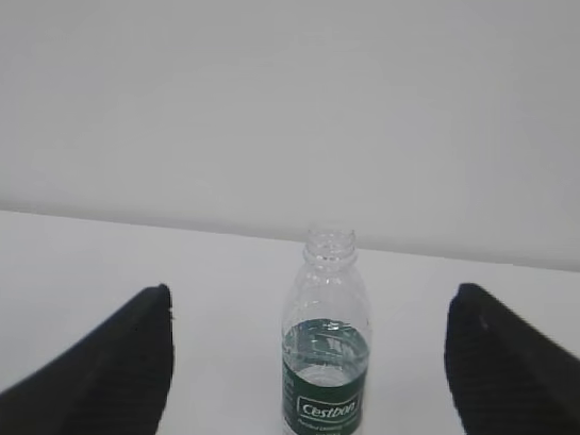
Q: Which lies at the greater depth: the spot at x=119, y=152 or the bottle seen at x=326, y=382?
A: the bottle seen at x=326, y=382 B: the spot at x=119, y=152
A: B
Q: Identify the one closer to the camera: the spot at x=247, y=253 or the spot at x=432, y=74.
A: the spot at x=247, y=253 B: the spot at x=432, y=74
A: B
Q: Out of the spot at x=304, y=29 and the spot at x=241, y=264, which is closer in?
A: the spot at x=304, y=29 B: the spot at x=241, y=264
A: A
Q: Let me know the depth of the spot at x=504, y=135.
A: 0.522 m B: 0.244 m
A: A
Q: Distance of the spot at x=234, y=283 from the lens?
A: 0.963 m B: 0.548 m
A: B
